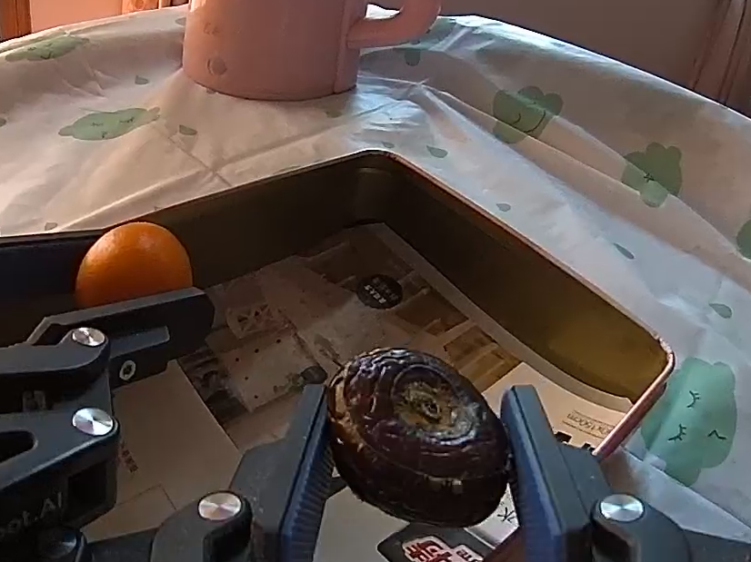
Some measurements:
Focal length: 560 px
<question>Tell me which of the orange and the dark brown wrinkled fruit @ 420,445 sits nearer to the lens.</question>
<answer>the dark brown wrinkled fruit</answer>
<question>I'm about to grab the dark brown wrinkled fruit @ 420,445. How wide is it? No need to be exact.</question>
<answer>approximately 33mm</answer>
